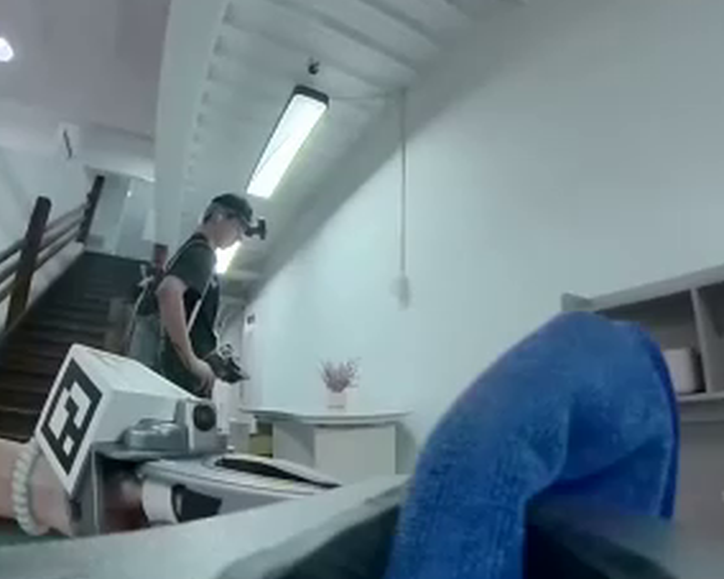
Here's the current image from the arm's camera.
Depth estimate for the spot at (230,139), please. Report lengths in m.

2.86 m.

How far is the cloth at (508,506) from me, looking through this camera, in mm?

71 mm.

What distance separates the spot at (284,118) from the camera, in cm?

207 cm.

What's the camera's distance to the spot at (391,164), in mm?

2214 mm.

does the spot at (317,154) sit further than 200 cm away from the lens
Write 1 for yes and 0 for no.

1

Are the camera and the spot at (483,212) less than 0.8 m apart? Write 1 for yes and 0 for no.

0

